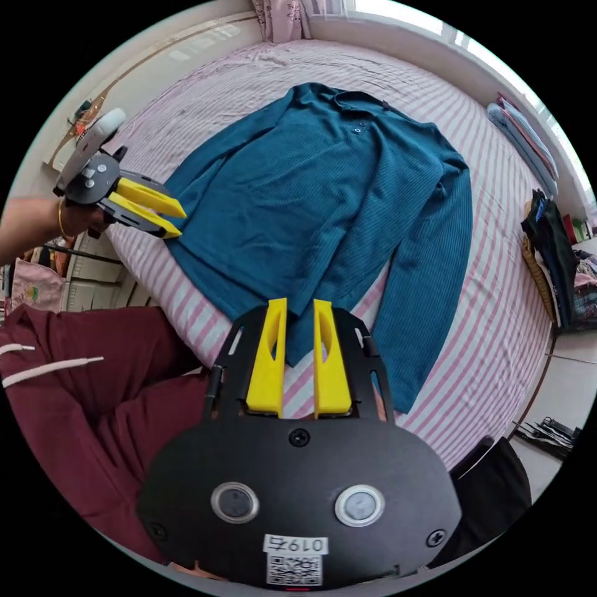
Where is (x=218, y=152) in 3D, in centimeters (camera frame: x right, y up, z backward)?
(-16.1, 30.5, -25.7)

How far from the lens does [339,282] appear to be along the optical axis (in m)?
0.23

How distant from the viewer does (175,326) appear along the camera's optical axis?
0.27 meters

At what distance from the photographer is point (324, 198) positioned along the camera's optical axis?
0.787 feet

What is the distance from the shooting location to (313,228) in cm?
24.2

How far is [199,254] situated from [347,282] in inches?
9.44

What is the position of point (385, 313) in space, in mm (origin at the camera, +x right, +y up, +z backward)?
(127, -17, -233)

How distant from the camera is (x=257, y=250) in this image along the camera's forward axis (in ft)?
0.82

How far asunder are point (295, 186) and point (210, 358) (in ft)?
1.01

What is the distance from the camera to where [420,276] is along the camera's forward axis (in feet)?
0.75

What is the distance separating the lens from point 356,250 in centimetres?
22.9

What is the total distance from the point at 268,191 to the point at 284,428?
0.987 ft

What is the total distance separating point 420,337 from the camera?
0.741ft

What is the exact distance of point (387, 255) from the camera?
0.23 metres

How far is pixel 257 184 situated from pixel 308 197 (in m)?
0.09

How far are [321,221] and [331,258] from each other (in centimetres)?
5.9

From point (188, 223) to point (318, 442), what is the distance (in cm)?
35.5

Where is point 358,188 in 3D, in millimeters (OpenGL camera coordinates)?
(99, 182, -237)
